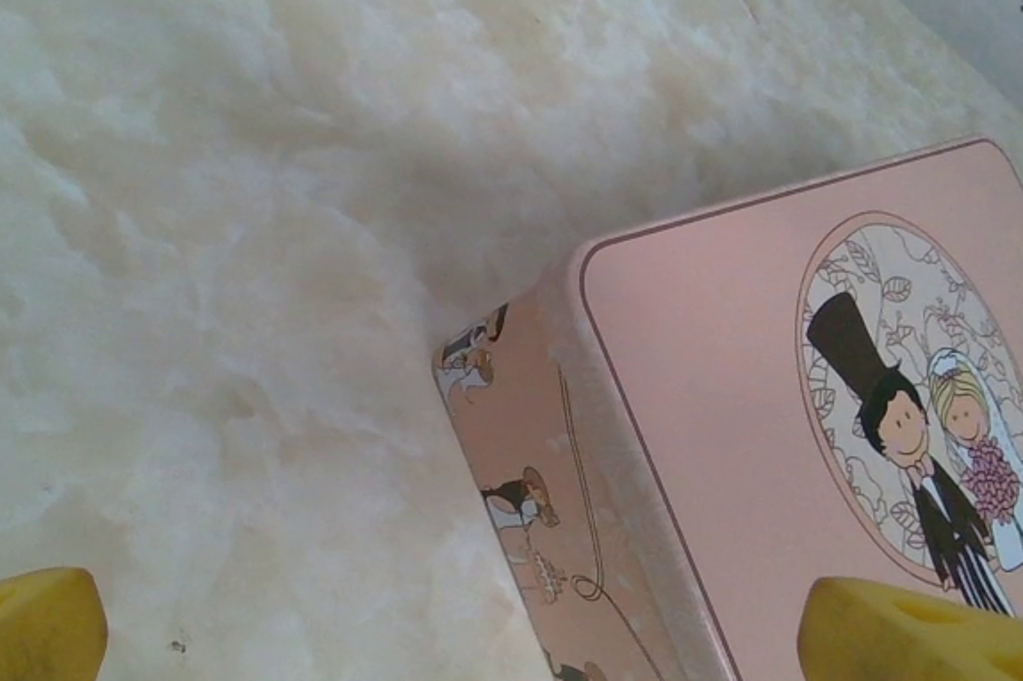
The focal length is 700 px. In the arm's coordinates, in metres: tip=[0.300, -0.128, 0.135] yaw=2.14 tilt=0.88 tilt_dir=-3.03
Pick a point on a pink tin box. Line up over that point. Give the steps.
Pink tin box: at (752, 400)
Where the gripper would land: (248, 589)
Gap right in the image ≈ 0.108 m
Gap up in the image ≈ 0.048 m
Image right, in the arm's axes = (cos(yaw), sin(yaw)) = (cos(2.14), sin(2.14)) = (-0.539, 0.842)
Image up, in the arm's axes = (-sin(yaw), cos(yaw)) = (-0.842, -0.539)
Move = gap right × image right + gap up × image up = 0.108 × (-0.539, 0.842) + 0.048 × (-0.842, -0.539) = (-0.099, 0.065) m
New position = tip + move = (0.300, -0.128) + (-0.099, 0.065) = (0.201, -0.063) m
Length of the move = √((-0.099)² + 0.065²) = 0.118 m
Lined up to begin with (within 0.02 m)? 0.118 ≥ 0.02, so no
